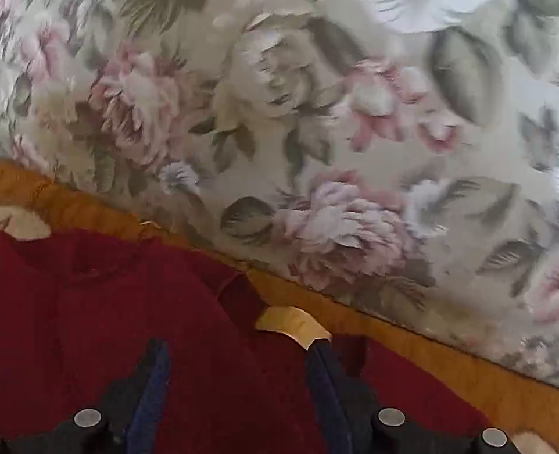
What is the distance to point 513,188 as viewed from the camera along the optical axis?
0.548ft

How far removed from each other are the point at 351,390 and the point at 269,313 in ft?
0.42

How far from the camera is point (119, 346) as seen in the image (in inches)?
6.28

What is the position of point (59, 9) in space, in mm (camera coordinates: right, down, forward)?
(-161, -176, 201)

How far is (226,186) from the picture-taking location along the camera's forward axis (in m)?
0.22

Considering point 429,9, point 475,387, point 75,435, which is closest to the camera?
point 75,435

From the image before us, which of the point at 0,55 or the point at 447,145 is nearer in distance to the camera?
the point at 447,145

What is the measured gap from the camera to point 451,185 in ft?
0.58

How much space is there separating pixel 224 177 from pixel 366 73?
105mm

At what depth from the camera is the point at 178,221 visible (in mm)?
247

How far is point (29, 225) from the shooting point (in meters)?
0.24

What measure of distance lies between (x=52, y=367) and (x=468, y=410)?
0.791 ft

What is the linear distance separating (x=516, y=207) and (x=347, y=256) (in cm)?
10.8

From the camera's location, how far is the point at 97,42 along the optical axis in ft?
0.66

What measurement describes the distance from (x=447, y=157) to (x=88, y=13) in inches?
9.87

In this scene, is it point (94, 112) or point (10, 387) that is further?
point (94, 112)

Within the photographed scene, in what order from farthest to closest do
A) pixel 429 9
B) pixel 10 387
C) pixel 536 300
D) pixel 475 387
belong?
1. pixel 475 387
2. pixel 536 300
3. pixel 429 9
4. pixel 10 387

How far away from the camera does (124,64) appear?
202 millimetres

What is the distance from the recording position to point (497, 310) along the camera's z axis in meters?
0.20

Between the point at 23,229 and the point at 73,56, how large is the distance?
143mm

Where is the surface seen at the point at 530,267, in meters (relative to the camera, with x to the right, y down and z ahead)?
(0.152, 0.020, 0.176)

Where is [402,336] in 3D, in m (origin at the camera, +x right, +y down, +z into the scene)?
(0.086, 0.072, 0.226)

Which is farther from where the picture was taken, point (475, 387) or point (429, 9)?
point (475, 387)
